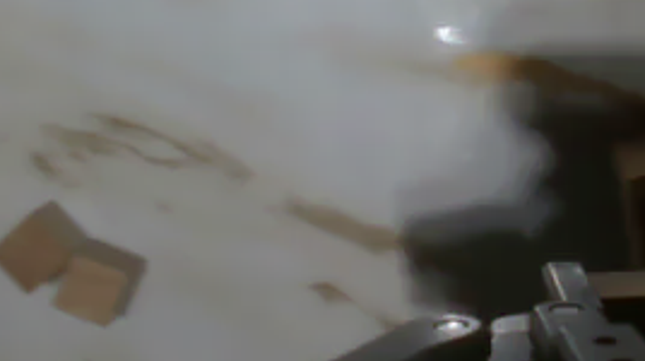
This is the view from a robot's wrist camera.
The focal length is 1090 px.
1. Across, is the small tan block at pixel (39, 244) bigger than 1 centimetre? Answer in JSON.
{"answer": true}
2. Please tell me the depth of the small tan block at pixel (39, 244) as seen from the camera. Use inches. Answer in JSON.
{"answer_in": 15.0}
